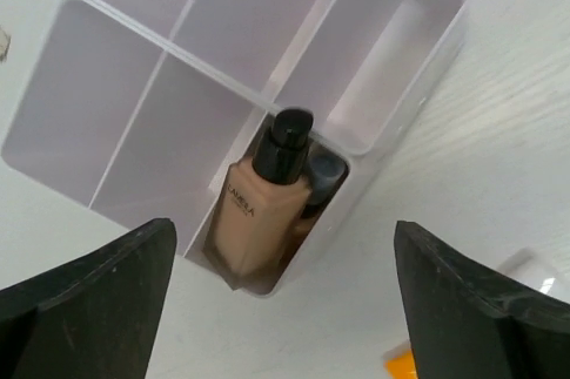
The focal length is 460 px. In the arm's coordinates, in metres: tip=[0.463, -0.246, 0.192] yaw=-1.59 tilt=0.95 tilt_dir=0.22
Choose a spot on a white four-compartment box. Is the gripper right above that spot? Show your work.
White four-compartment box: at (218, 11)
Going straight down, the gripper lands at: (370, 211)
Gap right in the image ≈ -0.057 m
Gap up in the image ≈ 0.101 m
Image right, in the arm's axes = (cos(yaw), sin(yaw)) = (cos(-1.59), sin(-1.59)) = (-0.019, -1.000)
Image up, in the arm's axes = (-sin(yaw), cos(yaw)) = (1.000, -0.019)
Move = gap right · image right + gap up · image up = -0.057 · (-0.019, -1.000) + 0.101 · (1.000, -0.019) = (0.102, 0.055) m
Goal = tip + move = (0.463, -0.246) + (0.102, 0.055) = (0.565, -0.191) m
Length of the move = √(0.102² + 0.055²) = 0.116 m
Lined up (within 0.02 m)? 0.116 ≥ 0.02, so no
